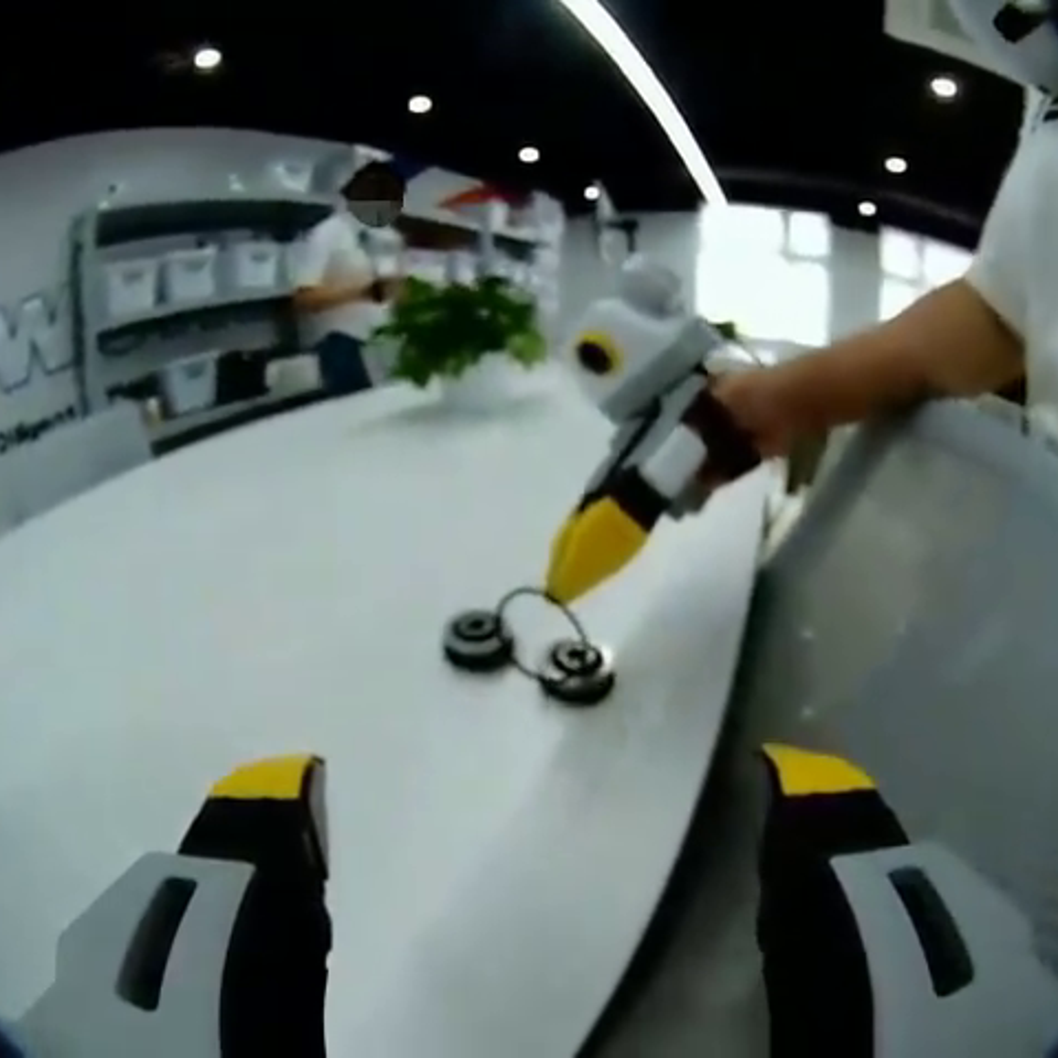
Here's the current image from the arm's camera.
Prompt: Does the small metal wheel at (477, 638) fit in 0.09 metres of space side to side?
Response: Yes.

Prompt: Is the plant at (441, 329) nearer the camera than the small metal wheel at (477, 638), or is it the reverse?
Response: small metal wheel

